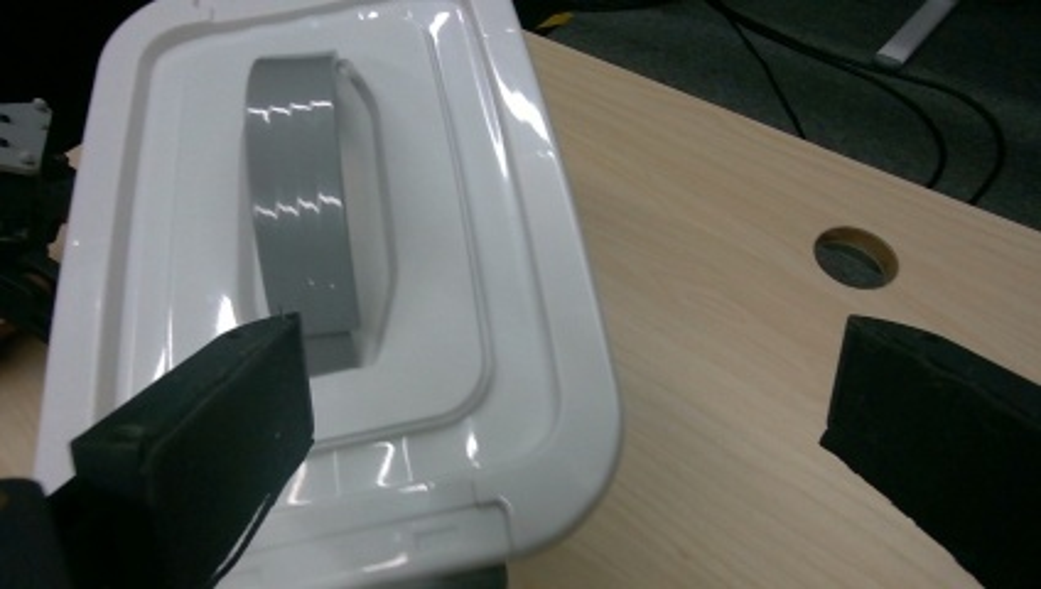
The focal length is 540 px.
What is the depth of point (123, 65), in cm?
22.2
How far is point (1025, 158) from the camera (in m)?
1.207
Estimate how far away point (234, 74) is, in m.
0.224
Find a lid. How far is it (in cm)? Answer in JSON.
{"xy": [320, 177], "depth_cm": 16.0}
